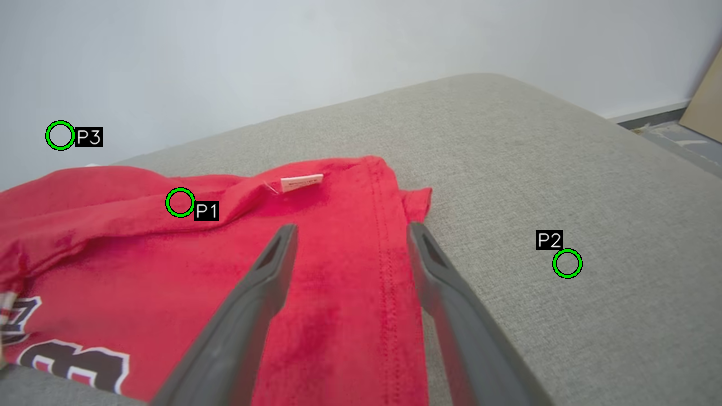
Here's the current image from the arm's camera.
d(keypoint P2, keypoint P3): 0.806 m
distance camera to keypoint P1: 0.183 m
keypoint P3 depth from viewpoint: 0.509 m
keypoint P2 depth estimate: 0.150 m
